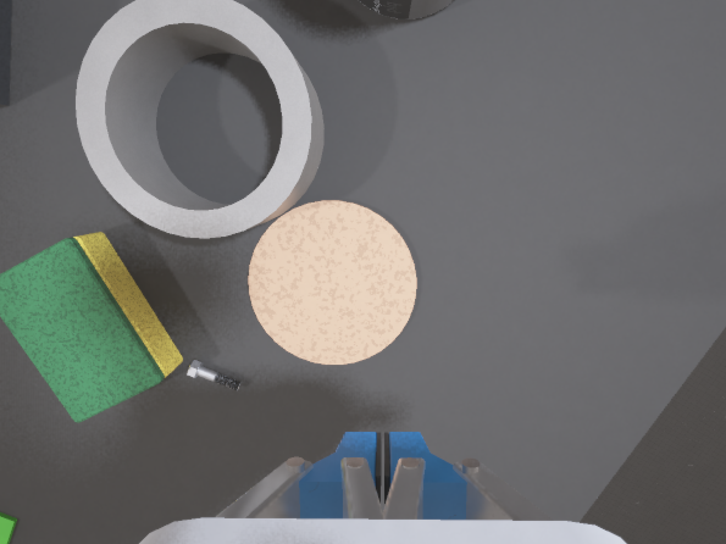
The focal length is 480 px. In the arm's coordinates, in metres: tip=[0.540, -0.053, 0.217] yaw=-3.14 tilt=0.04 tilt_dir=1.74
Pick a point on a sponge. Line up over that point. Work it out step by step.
Sponge: pixel (84, 325)
Spot straight below the gripper: (381, 321)
Gap right in the image ≈ -0.151 m
Gap up in the image ≈ 0.007 m
Image right, in the arm's axes = (cos(yaw), sin(yaw)) = (cos(-3.14), sin(-3.14)) = (-1.000, -0.002)
Image up, in the arm's axes = (-sin(yaw), cos(yaw)) = (0.002, -1.000)
Move = gap right · image right + gap up · image up = -0.151 · (-1.000, -0.002) + 0.007 · (0.002, -1.000) = (0.151, -0.007) m
New position = tip + move = (0.540, -0.053) + (0.151, -0.007) = (0.691, -0.060) m
Distance to move = √(0.151² + (-0.007)²) = 0.151 m
Already lined up (within 0.02 m)? 0.151 ≥ 0.02, so no
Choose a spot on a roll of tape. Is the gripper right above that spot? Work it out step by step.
Roll of tape: pixel (138, 85)
Spot straight below the gripper: (381, 321)
Gap right in the image ≈ -0.114 m
Gap up in the image ≈ 0.121 m
Image right, in the arm's axes = (cos(yaw), sin(yaw)) = (cos(-3.14), sin(-3.14)) = (-1.000, -0.002)
Image up, in the arm's axes = (-sin(yaw), cos(yaw)) = (0.002, -1.000)
Move = gap right · image right + gap up · image up = -0.114 · (-1.000, -0.002) + 0.121 · (0.002, -1.000) = (0.114, -0.121) m
New position = tip + move = (0.540, -0.053) + (0.114, -0.121) = (0.654, -0.174) m
Distance to move = √(0.114² + (-0.121)²) = 0.166 m
Lined up (within 0.02 m)? 0.166 ≥ 0.02, so no
